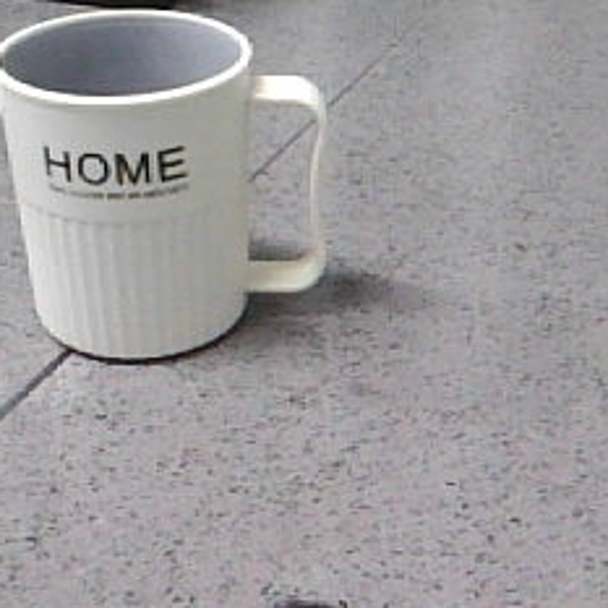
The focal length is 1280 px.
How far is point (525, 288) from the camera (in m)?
0.47
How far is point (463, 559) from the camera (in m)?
0.35
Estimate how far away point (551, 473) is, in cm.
38.5
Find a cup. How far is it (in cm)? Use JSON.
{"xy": [123, 103], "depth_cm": 38.2}
